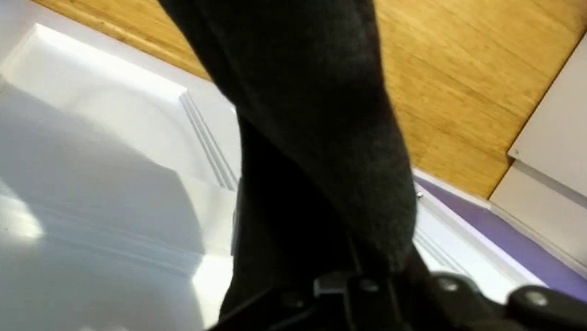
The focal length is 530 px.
how far away is the spot at (188,61) from the camera in this shot
[inches]
Answer:
48.8
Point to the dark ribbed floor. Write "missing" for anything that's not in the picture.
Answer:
missing
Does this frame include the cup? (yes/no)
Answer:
No
If you measured straight from the spot at (494,107) to the spot at (389,61) with a ruler, what would you get in inches?
Answer:
14.9
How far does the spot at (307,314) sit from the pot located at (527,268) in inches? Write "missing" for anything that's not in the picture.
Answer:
missing
